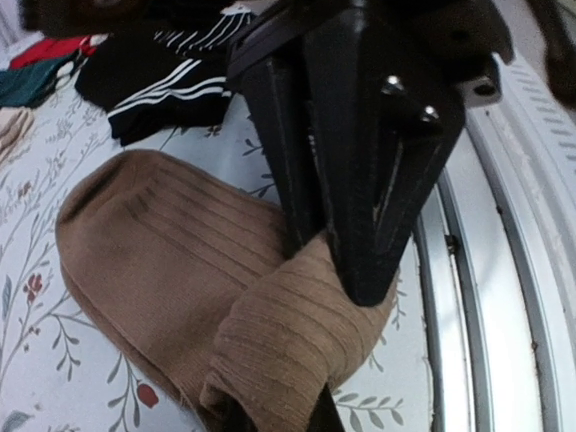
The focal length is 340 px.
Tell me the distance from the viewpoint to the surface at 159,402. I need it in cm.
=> 10.5 cm
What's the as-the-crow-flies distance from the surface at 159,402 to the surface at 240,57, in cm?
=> 13.1 cm
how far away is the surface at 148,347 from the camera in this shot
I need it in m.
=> 0.112 m
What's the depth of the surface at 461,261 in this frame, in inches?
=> 4.9 in
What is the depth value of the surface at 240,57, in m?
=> 0.118 m
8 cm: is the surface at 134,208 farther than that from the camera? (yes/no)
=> yes
